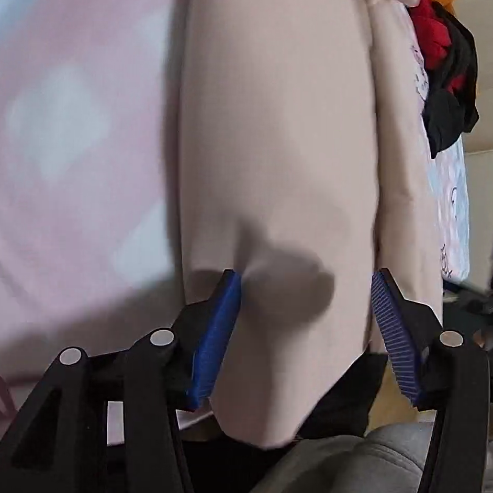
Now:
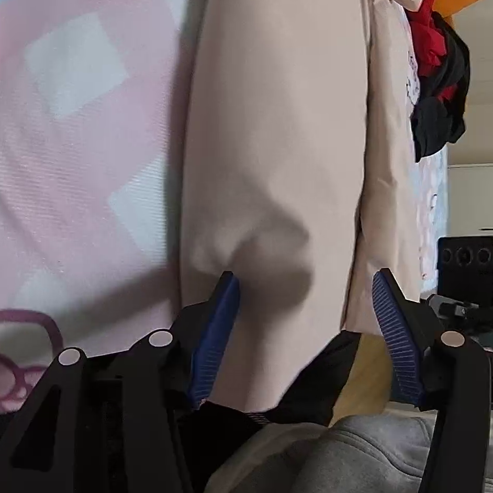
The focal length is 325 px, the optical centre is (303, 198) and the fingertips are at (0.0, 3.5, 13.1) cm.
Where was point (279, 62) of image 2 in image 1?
[267, 87]
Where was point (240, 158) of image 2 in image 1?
[237, 204]
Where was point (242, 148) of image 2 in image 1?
[237, 194]
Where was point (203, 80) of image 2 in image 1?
[189, 120]
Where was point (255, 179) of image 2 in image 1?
[255, 222]
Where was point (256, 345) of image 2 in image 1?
[270, 376]
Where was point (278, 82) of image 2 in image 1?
[268, 109]
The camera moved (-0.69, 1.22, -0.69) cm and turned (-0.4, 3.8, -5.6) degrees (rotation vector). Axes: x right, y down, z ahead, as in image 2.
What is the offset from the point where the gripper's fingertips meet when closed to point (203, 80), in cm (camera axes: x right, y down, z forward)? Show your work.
Match in image 1: (189, 120)
Lens distortion: too large to triangulate
Depth ≈ 13.1 cm
Right of the camera ≈ -4.4 cm
Down from the camera ≈ -5.2 cm
From the fingertips = (right, down, depth) - fingertips = (-4.4, -5.2, 13.1) - (0.0, 3.5, 13.1) = (-4.4, -8.7, 0.0) cm
Between the fingers? no
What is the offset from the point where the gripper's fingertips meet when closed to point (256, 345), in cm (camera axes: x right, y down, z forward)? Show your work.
Match in image 1: (270, 376)
Lens distortion: too large to triangulate
Depth ≈ 12.8 cm
Right of the camera ≈ -2.0 cm
Down from the camera ≈ 6.3 cm
From the fingertips = (right, down, depth) - fingertips = (-2.0, 6.3, 12.8) - (0.0, 3.5, 13.1) = (-2.0, 2.8, -0.3) cm
Between the fingers? no
